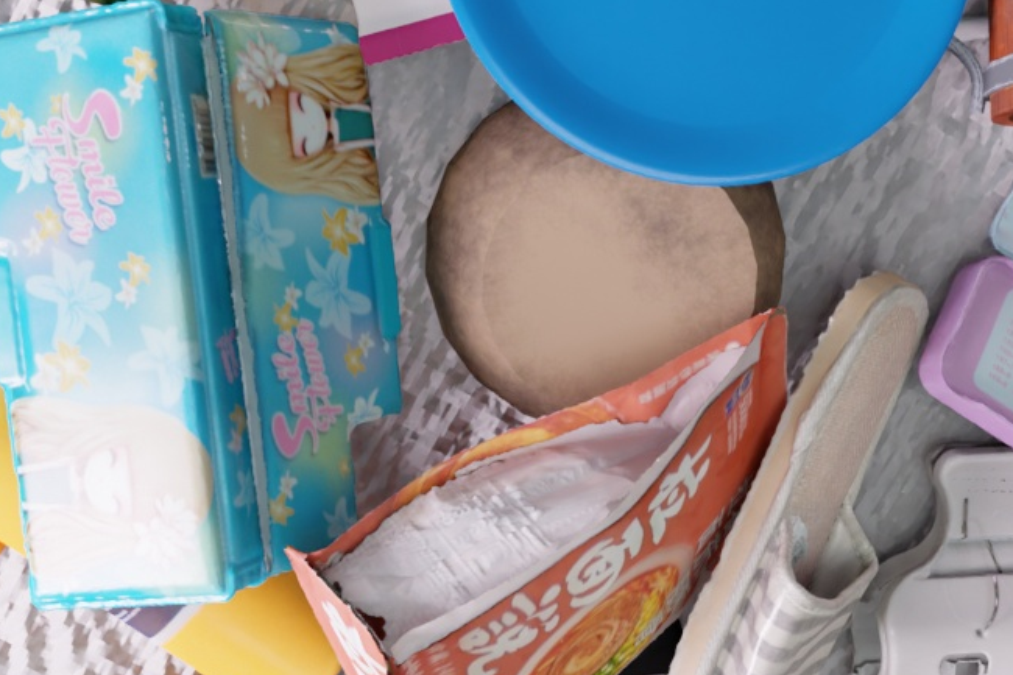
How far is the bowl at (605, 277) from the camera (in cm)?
62.3
